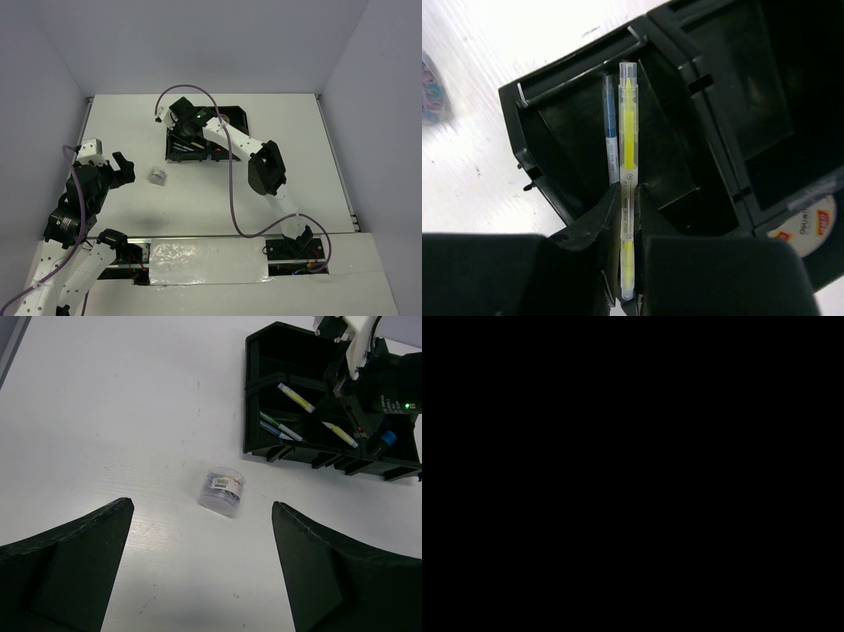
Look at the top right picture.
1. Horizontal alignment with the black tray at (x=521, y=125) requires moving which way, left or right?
Left.
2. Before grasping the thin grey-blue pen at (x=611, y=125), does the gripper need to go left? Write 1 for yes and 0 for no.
1
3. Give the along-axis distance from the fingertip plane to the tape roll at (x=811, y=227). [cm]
Roughly 4 cm.
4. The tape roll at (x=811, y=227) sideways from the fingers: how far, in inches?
8 in to the right.
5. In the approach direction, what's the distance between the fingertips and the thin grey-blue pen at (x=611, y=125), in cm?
Roughly 8 cm.
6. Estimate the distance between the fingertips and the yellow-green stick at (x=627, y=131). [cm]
Roughly 3 cm.
